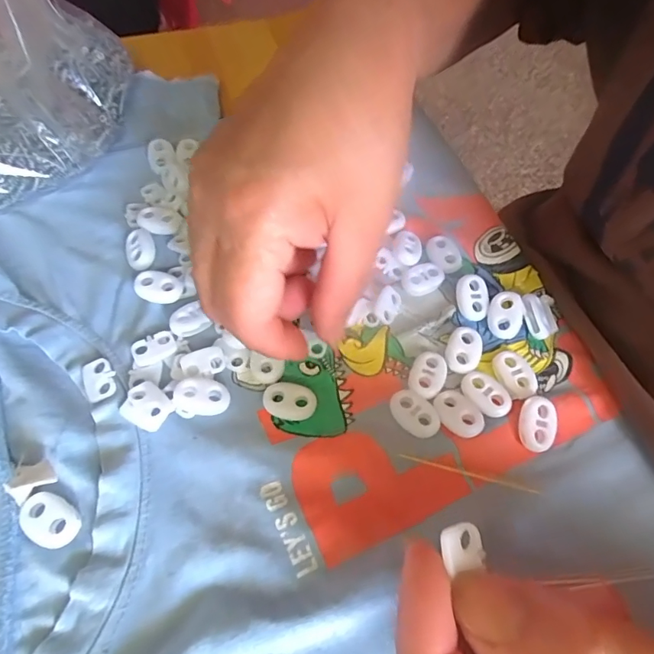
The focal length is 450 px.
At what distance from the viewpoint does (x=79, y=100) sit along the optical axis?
0.828ft

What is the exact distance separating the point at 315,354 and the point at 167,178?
132mm

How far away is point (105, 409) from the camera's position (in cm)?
18.6

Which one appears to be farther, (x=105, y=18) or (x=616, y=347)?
(x=105, y=18)

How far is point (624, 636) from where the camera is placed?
9.2cm

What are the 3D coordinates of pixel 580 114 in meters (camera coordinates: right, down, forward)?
(0.667, -0.560, 1.196)

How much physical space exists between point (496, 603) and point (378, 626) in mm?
64

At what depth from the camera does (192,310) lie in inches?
8.19

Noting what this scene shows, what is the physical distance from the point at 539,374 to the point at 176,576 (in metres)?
0.169

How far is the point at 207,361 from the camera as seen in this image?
0.196m

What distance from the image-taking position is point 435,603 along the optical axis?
10.6 centimetres

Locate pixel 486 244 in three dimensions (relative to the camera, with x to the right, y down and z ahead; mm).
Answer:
(85, -44, 242)

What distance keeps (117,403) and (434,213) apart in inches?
7.19

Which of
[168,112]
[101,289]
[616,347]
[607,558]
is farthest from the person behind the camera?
[168,112]

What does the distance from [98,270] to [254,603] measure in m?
0.165

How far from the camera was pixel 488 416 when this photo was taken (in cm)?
19.1

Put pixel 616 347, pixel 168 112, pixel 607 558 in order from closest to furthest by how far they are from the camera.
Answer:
pixel 607 558
pixel 616 347
pixel 168 112

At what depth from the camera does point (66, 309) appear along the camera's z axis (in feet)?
0.688

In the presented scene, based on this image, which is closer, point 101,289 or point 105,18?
point 101,289

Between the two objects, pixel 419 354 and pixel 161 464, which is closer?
pixel 161 464

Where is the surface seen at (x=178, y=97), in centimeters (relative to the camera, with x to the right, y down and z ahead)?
(-9.4, -14.4, 28.6)

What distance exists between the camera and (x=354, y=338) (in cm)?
20.9

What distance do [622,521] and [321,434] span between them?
0.121 m
